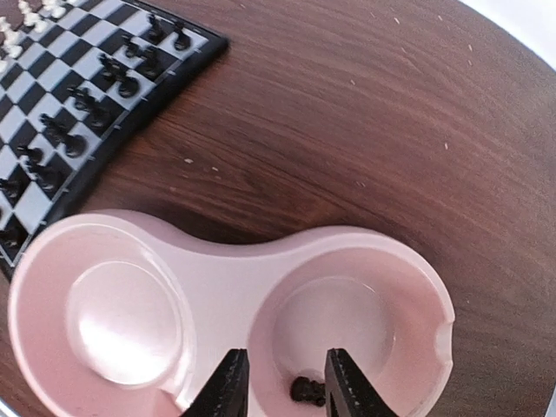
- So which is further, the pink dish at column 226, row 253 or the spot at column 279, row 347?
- the spot at column 279, row 347
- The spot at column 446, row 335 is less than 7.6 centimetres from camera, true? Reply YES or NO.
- NO
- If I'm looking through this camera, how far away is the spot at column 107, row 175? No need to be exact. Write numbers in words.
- twenty centimetres
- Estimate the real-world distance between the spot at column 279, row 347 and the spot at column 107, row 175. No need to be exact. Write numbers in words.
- eighteen centimetres
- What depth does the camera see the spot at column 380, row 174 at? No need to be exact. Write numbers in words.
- twenty-three centimetres
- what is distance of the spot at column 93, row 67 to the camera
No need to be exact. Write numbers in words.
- twenty-one centimetres
